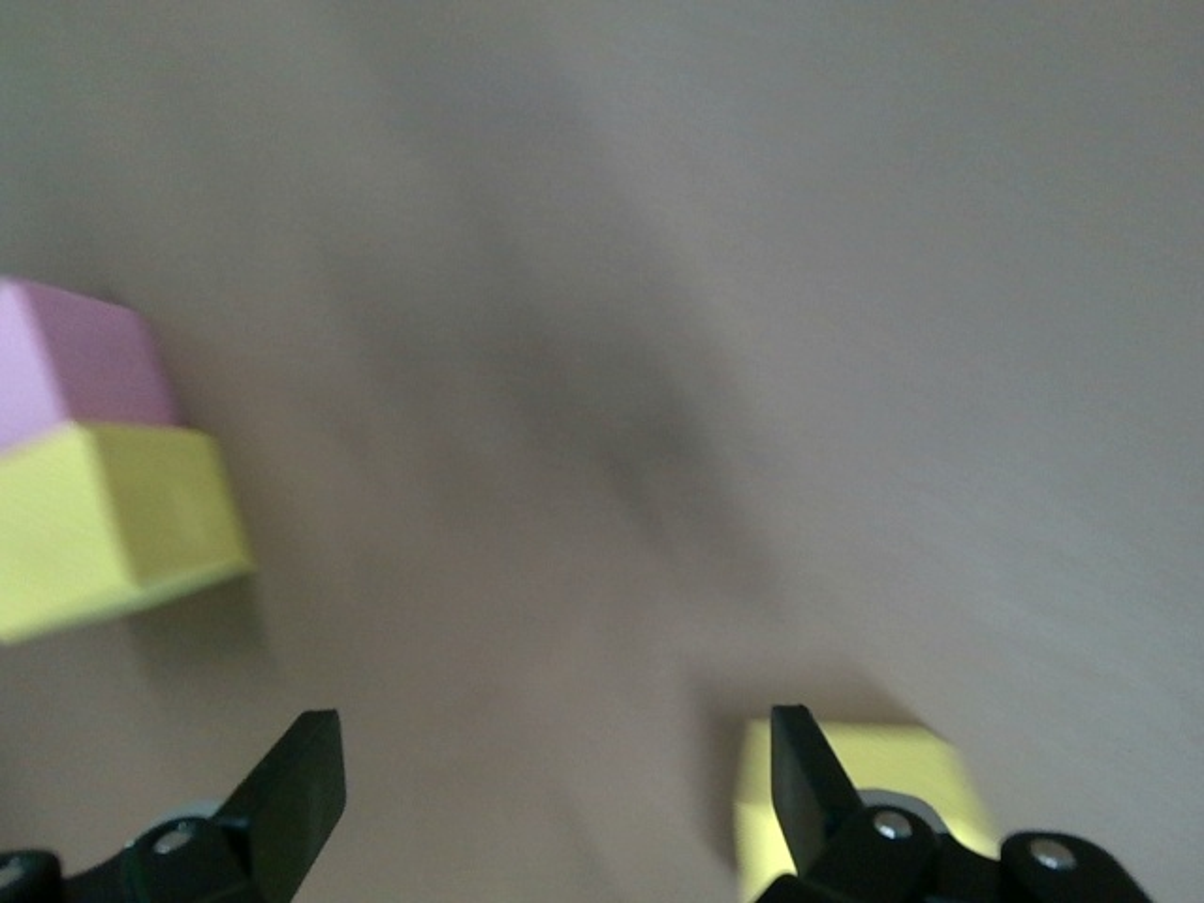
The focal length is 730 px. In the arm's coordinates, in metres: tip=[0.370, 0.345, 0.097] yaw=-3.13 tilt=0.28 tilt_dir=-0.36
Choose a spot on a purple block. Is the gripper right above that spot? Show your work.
Purple block: at (78, 356)
Going straight down, the gripper lands at: (647, 615)
Gap right in the picture ≈ -0.204 m
Gap up in the picture ≈ 0.096 m
Picture right, in the arm's axes = (cos(yaw), sin(yaw)) = (cos(-3.13), sin(-3.13)) = (-1.000, -0.012)
Picture up, in the arm's axes = (-sin(yaw), cos(yaw)) = (0.012, -1.000)
Move = gap right × picture right + gap up × picture up = -0.204 × (-1.000, -0.012) + 0.096 × (0.012, -1.000) = (0.205, -0.094) m
Target = tip + move = (0.370, 0.345) + (0.205, -0.094) = (0.575, 0.251) m
Length of the move = √(0.205² + (-0.094)²) = 0.226 m
Lined up (within 0.02 m)? 0.226 ≥ 0.02, so no
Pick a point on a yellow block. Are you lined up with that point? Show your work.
Yellow block: at (119, 518)
Going straight down, the gripper lands at: (647, 615)
Gap right in the picture ≈ -0.168 m
Gap up in the picture ≈ 0.039 m
Picture right, in the arm's axes = (cos(yaw), sin(yaw)) = (cos(-3.13), sin(-3.13)) = (-1.000, -0.012)
Picture up, in the arm's axes = (-sin(yaw), cos(yaw)) = (0.012, -1.000)
Move = gap right × picture right + gap up × picture up = -0.168 × (-1.000, -0.012) + 0.039 × (0.012, -1.000) = (0.168, -0.037) m
Target = tip + move = (0.370, 0.345) + (0.168, -0.037) = (0.538, 0.308) m
Length of the move = √(0.168² + (-0.037)²) = 0.172 m
Lined up (within 0.02 m)? 0.172 ≥ 0.02, so no
